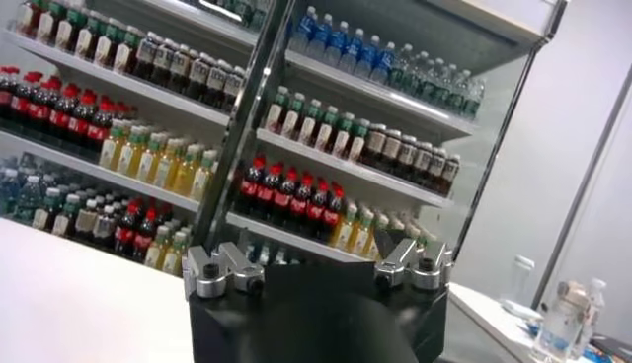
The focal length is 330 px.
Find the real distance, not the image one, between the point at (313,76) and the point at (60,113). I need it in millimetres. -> They're about 991 millimetres apart.
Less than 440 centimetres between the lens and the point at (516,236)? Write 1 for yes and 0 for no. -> 1
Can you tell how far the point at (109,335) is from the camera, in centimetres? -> Maybe 34.3 centimetres.
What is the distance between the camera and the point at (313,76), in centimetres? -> 139.4 centimetres or so.
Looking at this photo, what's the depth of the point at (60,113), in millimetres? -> Its depth is about 1233 millimetres.
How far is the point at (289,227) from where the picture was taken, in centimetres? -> 135.4 centimetres.
